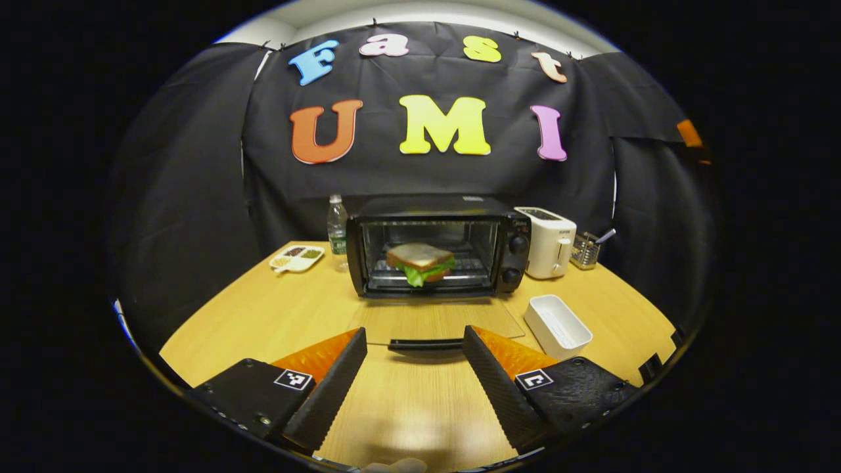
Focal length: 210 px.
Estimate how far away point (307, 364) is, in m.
0.080
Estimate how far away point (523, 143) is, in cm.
66.1
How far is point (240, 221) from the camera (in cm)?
63.1
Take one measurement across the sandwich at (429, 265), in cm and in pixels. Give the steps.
Actual span ≈ 13.9 cm
Edges: (387, 265), (454, 265)
Apparent span = 454 - 387 = 67 px
